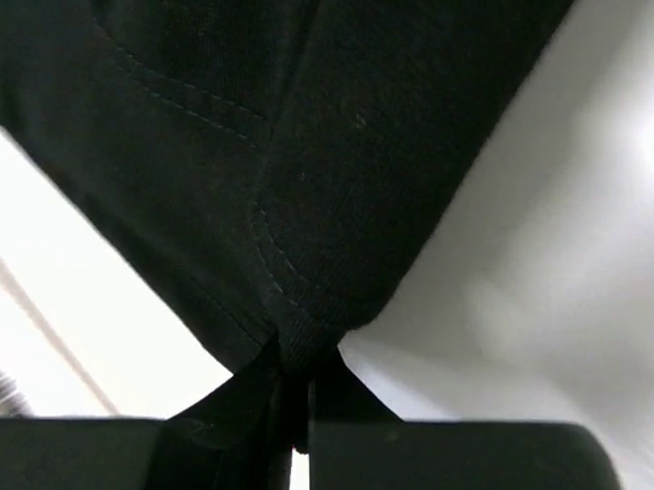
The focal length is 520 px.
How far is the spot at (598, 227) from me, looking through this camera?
The spot at (598, 227) sits about 83 millimetres away.
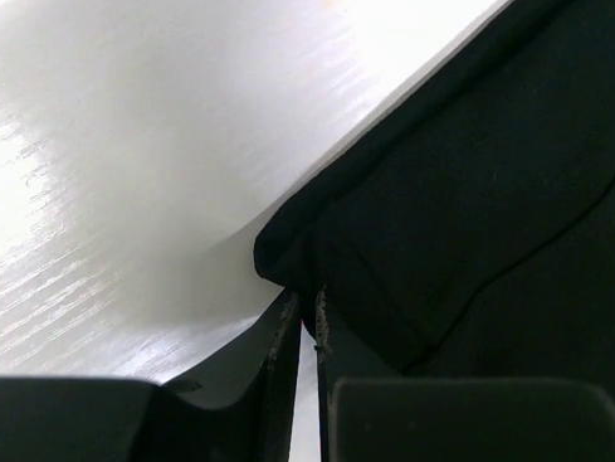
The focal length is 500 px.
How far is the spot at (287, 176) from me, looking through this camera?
The spot at (287, 176) sits about 138 millimetres away.
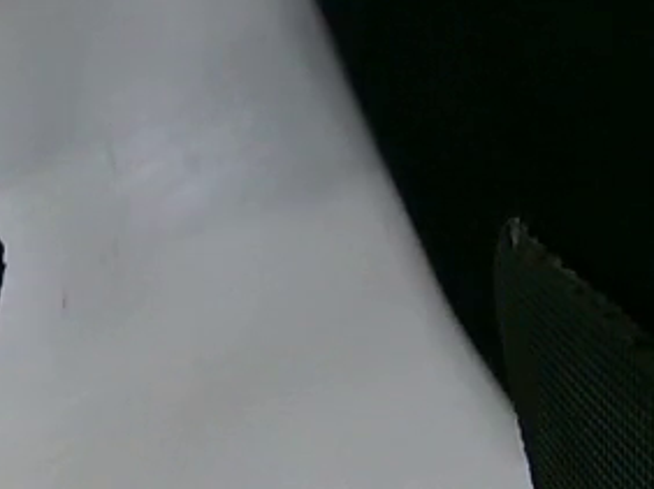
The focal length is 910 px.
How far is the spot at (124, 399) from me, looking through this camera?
The spot at (124, 399) sits about 263 millimetres away.
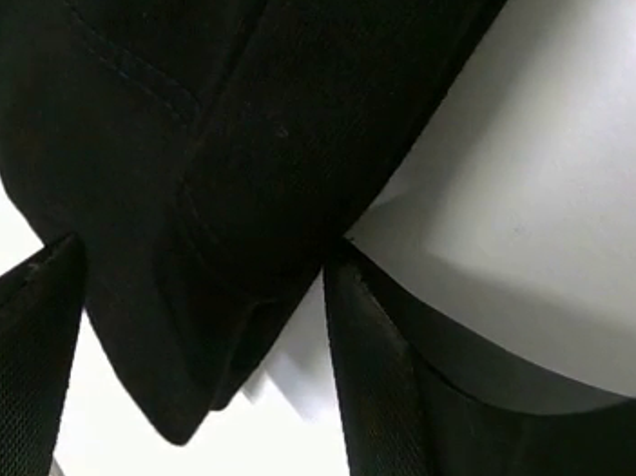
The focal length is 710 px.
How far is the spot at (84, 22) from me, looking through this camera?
The spot at (84, 22) sits about 150 millimetres away.
